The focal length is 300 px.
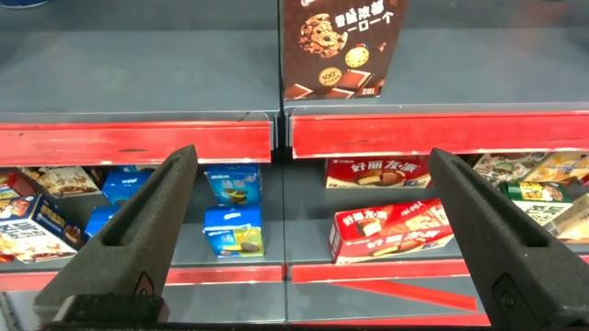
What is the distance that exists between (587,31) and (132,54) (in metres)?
0.51

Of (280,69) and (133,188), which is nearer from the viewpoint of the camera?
(280,69)

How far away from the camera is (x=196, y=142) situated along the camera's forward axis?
27.0cm

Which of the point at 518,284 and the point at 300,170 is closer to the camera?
the point at 518,284

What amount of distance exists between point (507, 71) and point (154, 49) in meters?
0.37

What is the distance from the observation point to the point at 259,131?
0.27 metres

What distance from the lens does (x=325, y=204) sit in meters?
0.65

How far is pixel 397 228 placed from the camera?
511 millimetres

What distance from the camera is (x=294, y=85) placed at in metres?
0.26

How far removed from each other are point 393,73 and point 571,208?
1.606ft

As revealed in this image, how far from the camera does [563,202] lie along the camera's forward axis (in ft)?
1.60

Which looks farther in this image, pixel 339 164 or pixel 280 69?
pixel 339 164

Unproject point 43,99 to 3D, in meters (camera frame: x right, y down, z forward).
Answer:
(-0.231, -0.061, 0.276)

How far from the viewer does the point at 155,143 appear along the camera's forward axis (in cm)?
27.1

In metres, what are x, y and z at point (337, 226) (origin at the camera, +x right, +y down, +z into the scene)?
(0.078, 0.108, 0.523)

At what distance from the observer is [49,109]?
26.7 centimetres

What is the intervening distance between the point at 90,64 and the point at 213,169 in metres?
0.27

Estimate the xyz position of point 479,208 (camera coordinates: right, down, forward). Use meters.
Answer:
(0.057, 0.013, 0.090)

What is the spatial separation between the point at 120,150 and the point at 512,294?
29.4 centimetres

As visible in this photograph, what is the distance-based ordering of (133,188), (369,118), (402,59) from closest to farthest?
(369,118) < (402,59) < (133,188)

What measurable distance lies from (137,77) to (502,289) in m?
0.33

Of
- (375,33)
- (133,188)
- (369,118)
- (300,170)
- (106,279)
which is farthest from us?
(300,170)

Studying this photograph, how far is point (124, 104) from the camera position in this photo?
0.897 feet
